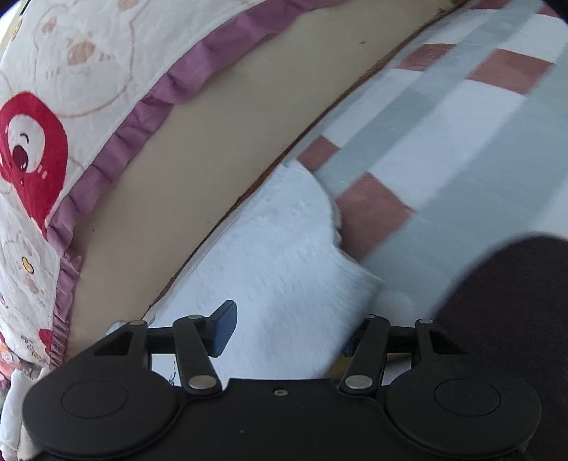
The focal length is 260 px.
- the checked cloth at pixel (443, 117) depth: 16.0 centimetres
- measured distance the checked cloth at pixel (443, 117) to the point at (158, 82): 31.0 centimetres
- depth reading for the purple frill at pixel (117, 149): 29.1 centimetres
- the point at (136, 43) distance from lens: 21.4 centimetres
- nearer to lens (the point at (158, 82) / the point at (432, 153)): the point at (432, 153)
- the point at (451, 224) z distance from camera: 12.3 centimetres
